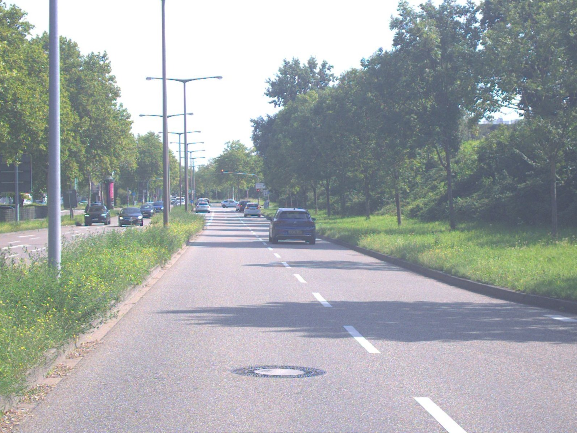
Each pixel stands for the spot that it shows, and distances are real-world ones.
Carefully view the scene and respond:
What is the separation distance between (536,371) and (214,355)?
10.6ft

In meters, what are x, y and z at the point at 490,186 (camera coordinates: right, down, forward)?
(10.44, -1.55, 63.92)

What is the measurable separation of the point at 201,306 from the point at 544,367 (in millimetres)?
7809

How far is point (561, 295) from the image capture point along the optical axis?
19462 millimetres

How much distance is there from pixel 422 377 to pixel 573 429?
2.70 metres

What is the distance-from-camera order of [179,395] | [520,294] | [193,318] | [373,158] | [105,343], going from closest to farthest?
[179,395]
[105,343]
[193,318]
[520,294]
[373,158]

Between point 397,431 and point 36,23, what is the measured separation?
56562 mm

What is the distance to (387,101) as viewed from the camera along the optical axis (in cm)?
4992

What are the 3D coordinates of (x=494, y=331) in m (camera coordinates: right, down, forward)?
(2.59, 1.44, 15.57)

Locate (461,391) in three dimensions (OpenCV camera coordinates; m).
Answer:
(1.42, 1.43, 10.20)

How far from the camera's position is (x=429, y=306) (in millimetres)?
19456

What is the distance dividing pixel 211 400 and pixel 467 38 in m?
40.2

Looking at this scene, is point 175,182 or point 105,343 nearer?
point 105,343

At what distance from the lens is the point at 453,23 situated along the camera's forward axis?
48.1 meters

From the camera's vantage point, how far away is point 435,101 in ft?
165

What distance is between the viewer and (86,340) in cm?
1165

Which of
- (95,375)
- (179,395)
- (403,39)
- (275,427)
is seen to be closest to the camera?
(275,427)

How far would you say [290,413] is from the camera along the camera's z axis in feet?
29.8

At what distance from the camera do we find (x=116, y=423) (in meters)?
8.65

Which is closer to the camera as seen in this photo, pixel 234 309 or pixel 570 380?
pixel 570 380

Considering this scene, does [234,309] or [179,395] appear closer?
[179,395]

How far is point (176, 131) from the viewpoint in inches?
2000

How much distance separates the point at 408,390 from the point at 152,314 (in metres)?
7.23
